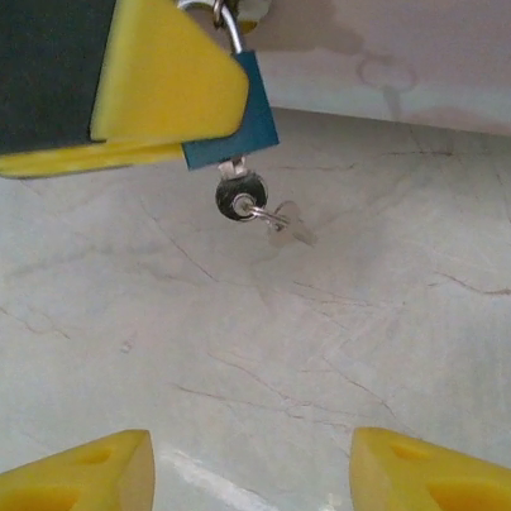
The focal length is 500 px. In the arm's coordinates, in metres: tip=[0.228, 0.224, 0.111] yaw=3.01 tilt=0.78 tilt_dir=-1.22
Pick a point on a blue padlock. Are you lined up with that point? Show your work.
Blue padlock: at (253, 127)
Going straight down, the gripper lands at: (364, 413)
Gap right in the picture ≈ -0.005 m
Gap up in the picture ≈ 0.074 m
Picture right, in the arm's axes = (cos(yaw), sin(yaw)) = (cos(3.01), sin(3.01)) = (-0.991, 0.131)
Picture up, in the arm's axes = (-sin(yaw), cos(yaw)) = (-0.131, -0.991)
Move = gap right × picture right + gap up × picture up = -0.005 × (-0.991, 0.131) + 0.074 × (-0.131, -0.991) = (-0.005, -0.074) m
Target = tip + move = (0.228, 0.224) + (-0.005, -0.074) = (0.223, 0.150) m
Distance to move = √((-0.005)² + (-0.074)²) = 0.074 m
Lined up (within 0.02 m)? 0.074 ≥ 0.02, so no
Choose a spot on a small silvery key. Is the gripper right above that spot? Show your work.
Small silvery key: at (246, 200)
Going straight down, the gripper lands at: (364, 413)
Gap right in the picture ≈ -0.011 m
Gap up in the picture ≈ 0.059 m
Picture right, in the arm's axes = (cos(yaw), sin(yaw)) = (cos(3.01), sin(3.01)) = (-0.991, 0.131)
Picture up, in the arm's axes = (-sin(yaw), cos(yaw)) = (-0.131, -0.991)
Move = gap right × picture right + gap up × picture up = -0.011 × (-0.991, 0.131) + 0.059 × (-0.131, -0.991) = (0.003, -0.060) m
Target = tip + move = (0.228, 0.224) + (0.003, -0.060) = (0.231, 0.164) m
Distance to move = √(0.003² + (-0.060)²) = 0.060 m
Lined up (within 0.02 m)? 0.060 ≥ 0.02, so no
